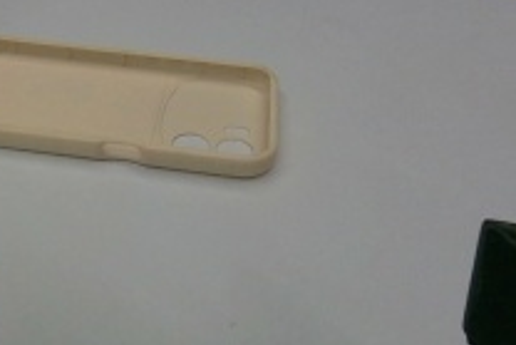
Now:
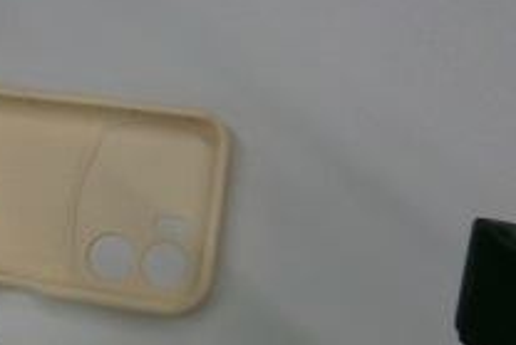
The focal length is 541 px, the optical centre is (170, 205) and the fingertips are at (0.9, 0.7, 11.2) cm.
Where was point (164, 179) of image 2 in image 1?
[230, 107]
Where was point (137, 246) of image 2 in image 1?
[212, 141]
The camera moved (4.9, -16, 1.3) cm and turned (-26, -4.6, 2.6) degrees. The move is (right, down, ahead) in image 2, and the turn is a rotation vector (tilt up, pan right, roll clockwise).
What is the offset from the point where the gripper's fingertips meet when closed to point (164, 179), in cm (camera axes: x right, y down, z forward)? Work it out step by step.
In image 1: (230, 107)
Lens distortion: small
Corrected for the turn = (230, 107) rotated by (26, 4.6, -2.6) degrees = (282, -201)
Shift in y = -201 − 179 = -380 px
Pixels from centre = -201 − 205 = -406 px
Depth = (focal length × move down − pixels from centre × move ahead) ÷ shift = (541 × (-16) − (-406) × 1.3) ÷ (-380) = (-8656 − (-527.8)) ÷ (-380) = -8128.2 ÷ (-380) = 21.4 cm
Right of the camera = (x − centre x) × depth ÷ focal length = (164 − 170) × 21.4 ÷ 541 = -0.2 cm
Down from the camera = (y − centre y) × depth ÷ focal length = (179 − 205) × 21.4 ÷ 541 = -1.0 cm
Offset = (right, down, depth) − fingertips = (-0.2, -1.0, 21.4) − (0.9, 0.7, 11.2) = (-1.1, -1.7, 10.2) cm
If I closed now, would that point be between the fingertips? no
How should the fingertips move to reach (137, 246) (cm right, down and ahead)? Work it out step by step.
In image 1: (212, 141)
Lens distortion: small
Corrected for the turn = (212, 141) rotated by (26, 4.6, -2.6) degrees = (259, -149)
Shift in y = -149 − 246 = -395 px
Pixels from centre = -149 − 205 = -354 px
Depth = (focal length × move down − pixels from centre × move ahead) ÷ shift = (541 × (-16) − (-354) × 1.3) ÷ (-395) = (-8656 − (-460.2)) ÷ (-395) = -8195.8 ÷ (-395) = 20.7 cm
Right of the camera = (x − centre x) × depth ÷ focal length = (137 − 170) × 20.7 ÷ 541 = -1.3 cm
Down from the camera = (y − centre y) × depth ÷ focal length = (246 − 205) × 20.7 ÷ 541 = 1.6 cm
Offset = (right, down, depth) − fingertips = (-1.3, 1.6, 20.7) − (0.9, 0.7, 11.2) = (-2.2, 0.9, 9.5) cm
If I closed now, would that point be between the fingertips? no
